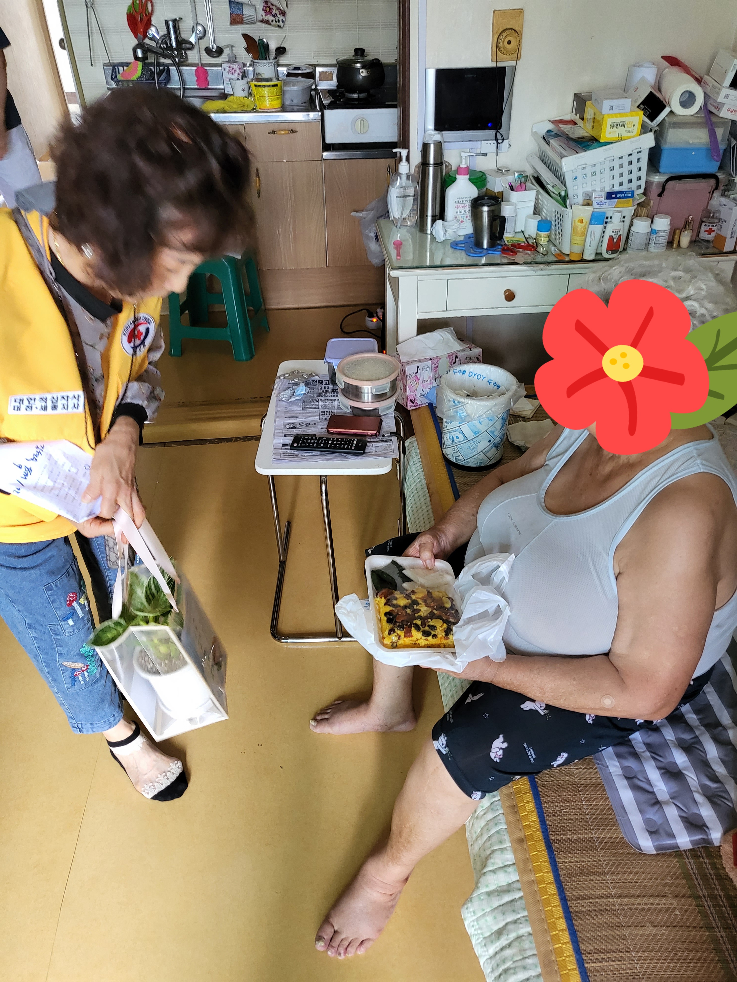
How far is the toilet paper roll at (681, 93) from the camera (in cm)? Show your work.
Edge pixels: (661, 72), (697, 111)
Physical span: about 13.4 cm
Span in pixels = sqrt((697 - 661)^2 + (111 - 72)^2) = 53 px
Focal length: about 740 px
Distance from the camera = focal length * physical span / span in pixels = 740 * 13.4 / 53 = 187.1 cm
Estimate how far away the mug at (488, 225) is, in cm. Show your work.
Edge pixels: (487, 196), (489, 249)
Physical span: about 14.2 cm
Span in pixels = sqrt((489 - 487)^2 + (249 - 196)^2) = 53 px
Distance from the camera = focal length * physical span / span in pixels = 740 * 14.2 / 53 = 198.3 cm
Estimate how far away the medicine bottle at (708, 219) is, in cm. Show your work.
Edge pixels: (716, 197), (704, 241)
Physical span: about 12.3 cm
Span in pixels = sqrt((716 - 704)^2 + (241 - 197)^2) = 46 px
Distance from the camera = focal length * physical span / span in pixels = 740 * 12.3 / 46 = 197.9 cm
